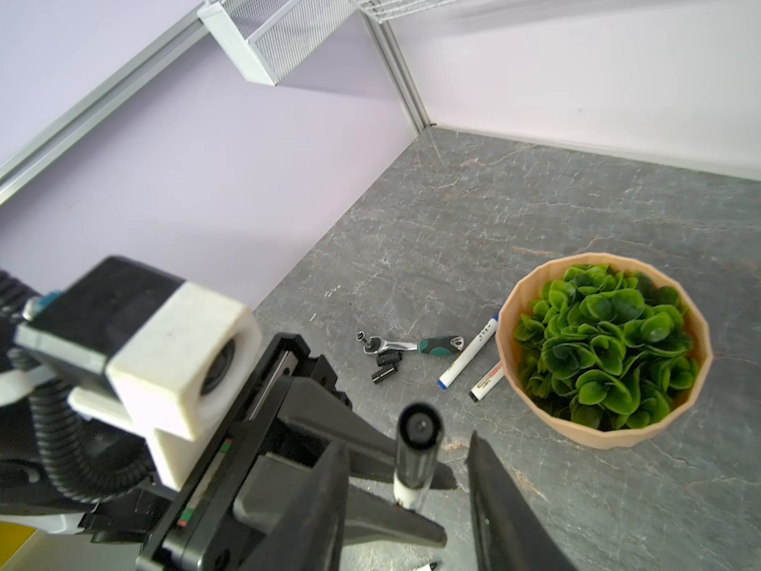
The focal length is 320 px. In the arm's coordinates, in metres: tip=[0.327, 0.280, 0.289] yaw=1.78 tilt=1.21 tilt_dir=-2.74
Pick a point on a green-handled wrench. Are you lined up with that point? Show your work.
Green-handled wrench: at (438, 346)
Where the gripper would land, going straight down: (403, 457)
Offset right in the picture: about -0.080 m, after correcting for the viewing angle (in raw pixels, the point is right of the landing spot)
Offset up in the picture: about 0.178 m
Picture right, in the arm's axes = (cos(yaw), sin(yaw)) = (cos(1.78), sin(1.78)) = (-0.208, 0.978)
Picture up, in the arm's axes = (-sin(yaw), cos(yaw)) = (-0.978, -0.208)
Move = offset right * picture right + offset up * picture up = -0.080 * (-0.208, 0.978) + 0.178 * (-0.978, -0.208) = (-0.157, -0.115) m
Goal = tip + move = (0.327, 0.280) + (-0.157, -0.115) = (0.170, 0.165) m
Length of the move = sqrt((-0.157)^2 + (-0.115)^2) = 0.195 m
Lined up (within 0.02 m)? 0.195 >= 0.02, so no
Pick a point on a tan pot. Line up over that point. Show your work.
Tan pot: at (527, 290)
Where the gripper would land, going straight down: (403, 457)
Offset right in the picture: about 0.044 m
Offset up in the picture: about 0.156 m
Picture right, in the arm's axes = (cos(yaw), sin(yaw)) = (cos(1.78), sin(1.78)) = (-0.208, 0.978)
Picture up, in the arm's axes = (-sin(yaw), cos(yaw)) = (-0.978, -0.208)
Move = offset right * picture right + offset up * picture up = 0.044 * (-0.208, 0.978) + 0.156 * (-0.978, -0.208) = (-0.162, 0.011) m
Goal = tip + move = (0.327, 0.280) + (-0.162, 0.011) = (0.165, 0.291) m
Length of the move = sqrt((-0.162)^2 + 0.011^2) = 0.162 m
Lined up before moving (within 0.02 m)? 0.162 >= 0.02, so no
